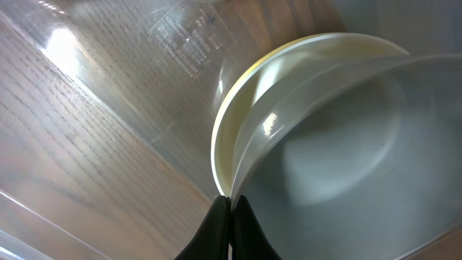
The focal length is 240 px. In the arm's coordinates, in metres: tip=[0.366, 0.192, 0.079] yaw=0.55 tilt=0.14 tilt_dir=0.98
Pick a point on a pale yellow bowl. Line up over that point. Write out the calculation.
Pale yellow bowl: at (238, 115)
Going straight down, the gripper lands at: (214, 135)
Gap right in the picture ≈ 0.017 m
Gap up in the picture ≈ 0.016 m
Picture right, in the arm's axes = (cos(yaw), sin(yaw)) = (cos(0.55), sin(0.55)) = (0.853, 0.523)
Picture up, in the arm's axes = (-sin(yaw), cos(yaw)) = (-0.523, 0.853)
Move = gap right * picture right + gap up * picture up = 0.017 * (0.853, 0.523) + 0.016 * (-0.523, 0.853) = (0.006, 0.023) m
Goal = tip + move = (0.366, 0.192) + (0.006, 0.023) = (0.372, 0.215) m
Distance to move = sqrt(0.006^2 + 0.023^2) = 0.024 m
Lined up to begin with (within 0.02 m)? 0.024 >= 0.02, so no
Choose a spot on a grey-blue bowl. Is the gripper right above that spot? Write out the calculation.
Grey-blue bowl: at (346, 144)
Going straight down, the gripper lands at: (214, 135)
Gap right in the picture ≈ 0.083 m
Gap up in the picture ≈ 0.003 m
Picture right, in the arm's axes = (cos(yaw), sin(yaw)) = (cos(0.55), sin(0.55)) = (0.853, 0.523)
Picture up, in the arm's axes = (-sin(yaw), cos(yaw)) = (-0.523, 0.853)
Move = gap right * picture right + gap up * picture up = 0.083 * (0.853, 0.523) + 0.003 * (-0.523, 0.853) = (0.069, 0.046) m
Goal = tip + move = (0.366, 0.192) + (0.069, 0.046) = (0.435, 0.238) m
Distance to move = sqrt(0.069^2 + 0.046^2) = 0.083 m
Lined up (within 0.02 m)? 0.083 >= 0.02, so no
